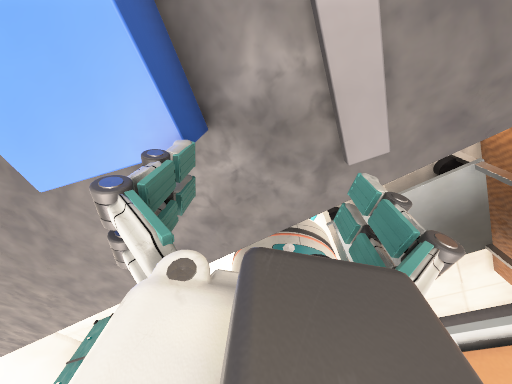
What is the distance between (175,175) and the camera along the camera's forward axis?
4.33 inches

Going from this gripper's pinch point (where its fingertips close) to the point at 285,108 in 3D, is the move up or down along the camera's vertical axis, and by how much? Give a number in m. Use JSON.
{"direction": "up", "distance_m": 0.075}

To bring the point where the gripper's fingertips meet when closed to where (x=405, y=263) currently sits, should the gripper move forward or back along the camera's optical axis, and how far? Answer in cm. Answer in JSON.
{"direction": "back", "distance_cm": 8.0}

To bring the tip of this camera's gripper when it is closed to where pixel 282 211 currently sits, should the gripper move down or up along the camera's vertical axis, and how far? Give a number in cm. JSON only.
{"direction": "down", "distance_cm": 3.2}

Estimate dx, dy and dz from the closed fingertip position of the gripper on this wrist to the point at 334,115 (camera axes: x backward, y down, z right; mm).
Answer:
(-32, -68, 64)

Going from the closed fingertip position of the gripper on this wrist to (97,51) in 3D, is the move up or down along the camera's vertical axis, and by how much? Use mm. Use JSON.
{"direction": "up", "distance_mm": 80}

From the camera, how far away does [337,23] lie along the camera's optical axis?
13.5 centimetres

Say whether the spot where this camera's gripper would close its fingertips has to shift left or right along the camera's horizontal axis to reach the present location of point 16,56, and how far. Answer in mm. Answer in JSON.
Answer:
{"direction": "left", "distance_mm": 164}

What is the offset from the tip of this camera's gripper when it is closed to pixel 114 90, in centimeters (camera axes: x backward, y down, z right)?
(2.3, -6.2, -10.7)

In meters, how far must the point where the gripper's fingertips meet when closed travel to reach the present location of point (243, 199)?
0.097

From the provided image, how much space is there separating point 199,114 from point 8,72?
0.123 metres

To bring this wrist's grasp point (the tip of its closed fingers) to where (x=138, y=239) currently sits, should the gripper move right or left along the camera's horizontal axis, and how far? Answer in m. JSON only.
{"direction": "left", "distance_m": 0.052}

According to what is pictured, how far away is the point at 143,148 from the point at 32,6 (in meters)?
0.090

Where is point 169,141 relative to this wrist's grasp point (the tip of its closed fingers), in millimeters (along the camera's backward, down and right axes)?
(6, -33, -78)

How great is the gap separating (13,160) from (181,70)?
0.534ft

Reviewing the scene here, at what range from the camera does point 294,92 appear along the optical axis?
173 millimetres

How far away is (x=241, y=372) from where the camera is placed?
1.9 cm

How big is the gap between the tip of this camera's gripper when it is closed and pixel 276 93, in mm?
90

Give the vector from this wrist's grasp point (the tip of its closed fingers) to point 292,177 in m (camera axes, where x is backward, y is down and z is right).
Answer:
(-0.071, -0.011, 0.031)

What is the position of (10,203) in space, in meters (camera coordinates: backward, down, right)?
(-0.269, 0.017, -0.352)
